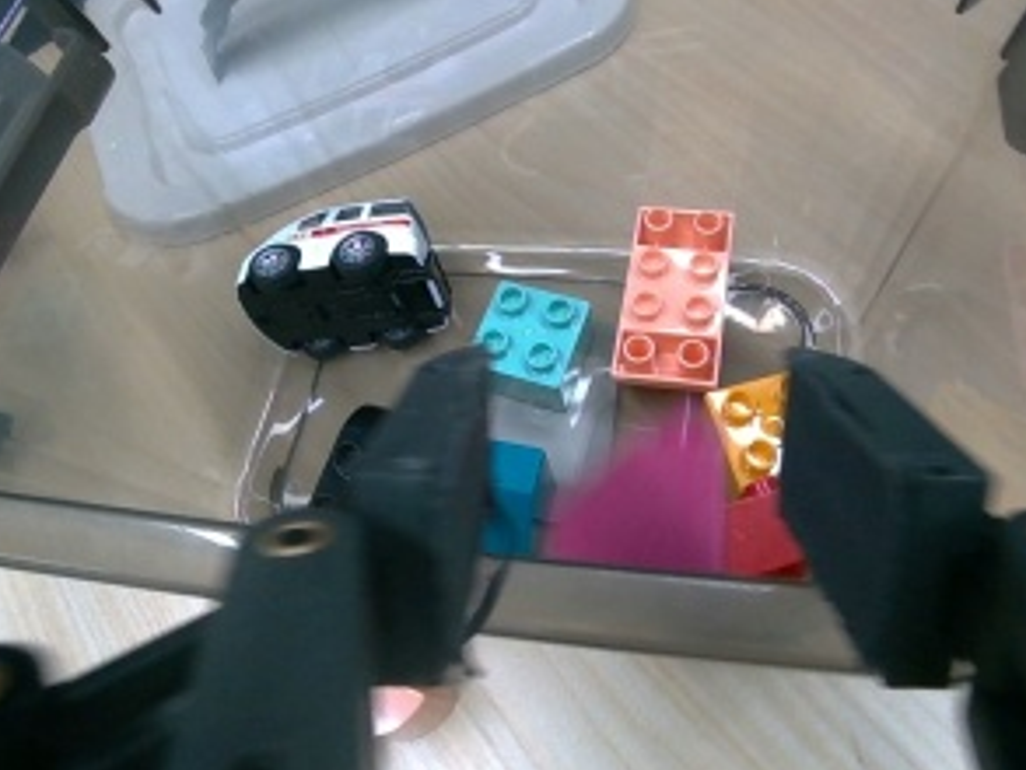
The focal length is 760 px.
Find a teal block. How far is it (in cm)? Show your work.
Location: (534, 320)
Opposite edges: (514, 398), (546, 291)
Size in pixels = √((546 − 514)² + (398 − 291)²) = 112 px
Real size ≈ 3.6 cm
Distance from the camera = focal length × real size ÷ size in pixels = 760 × 3.6 ÷ 112 = 24.4 cm
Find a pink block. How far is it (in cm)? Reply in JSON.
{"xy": [642, 540], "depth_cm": 20.0}
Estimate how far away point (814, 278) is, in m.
0.266
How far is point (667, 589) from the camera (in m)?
0.092
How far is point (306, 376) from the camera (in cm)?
26.8
